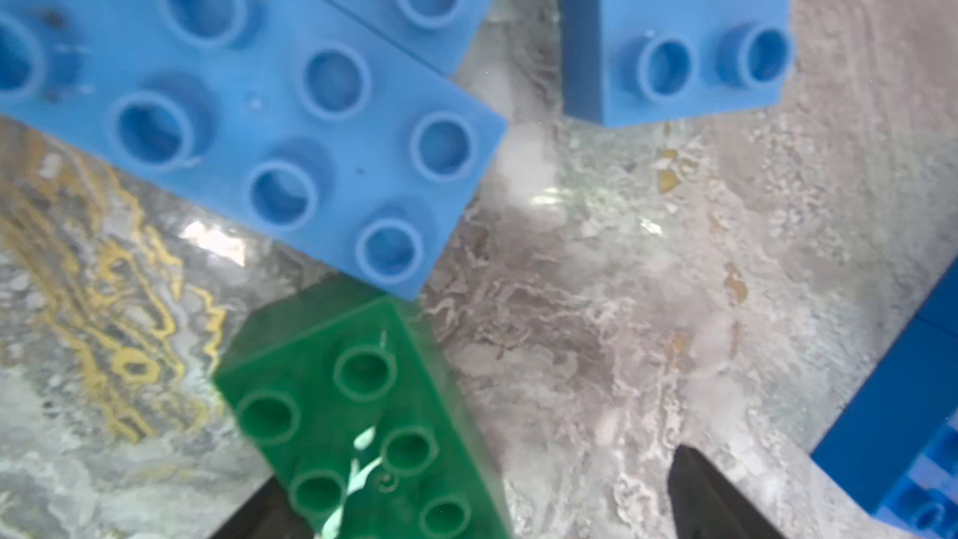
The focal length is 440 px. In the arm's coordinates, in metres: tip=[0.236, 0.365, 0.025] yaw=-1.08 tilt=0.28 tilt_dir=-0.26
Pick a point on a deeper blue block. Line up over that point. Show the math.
Deeper blue block: at (127, 34)
Going straight down, the gripper lands at: (493, 475)
Error right in the image: about -0.049 m
Error up in the image: about 0.081 m
Image right, in the arm's axes = (cos(yaw), sin(yaw)) = (cos(-1.08), sin(-1.08)) = (0.471, -0.882)
Image up, in the arm's axes = (-sin(yaw), cos(yaw)) = (0.882, 0.471)
Move = error right * image right + error up * image up = -0.049 * (0.471, -0.882) + 0.081 * (0.882, 0.471) = (0.048, 0.081) m
New position = tip + move = (0.236, 0.365) + (0.048, 0.081) = (0.284, 0.446) m
Length of the move = sqrt(0.048^2 + 0.081^2) = 0.094 m
Lined up to begin with (within 0.02 m)? 0.094 >= 0.02, so no
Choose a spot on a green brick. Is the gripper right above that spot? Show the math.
Green brick: at (431, 494)
Going straight down, the gripper lands at: (493, 475)
Error right in the image: about -0.014 m
Error up in the image: about 0.012 m (measured parallel to the ground, though from here the point appears below the landing spot)
Image right, in the arm's axes = (cos(yaw), sin(yaw)) = (cos(-1.08), sin(-1.08)) = (0.471, -0.882)
Image up, in the arm's axes = (-sin(yaw), cos(yaw)) = (0.882, 0.471)
Move = error right * image right + error up * image up = -0.014 * (0.471, -0.882) + 0.012 * (0.882, 0.471) = (0.004, 0.018) m
New position = tip + move = (0.236, 0.365) + (0.004, 0.018) = (0.240, 0.383) m
Length of the move = sqrt(0.004^2 + 0.018^2) = 0.018 m
Lined up (within 0.02 m)? 0.018 < 0.02, so yes
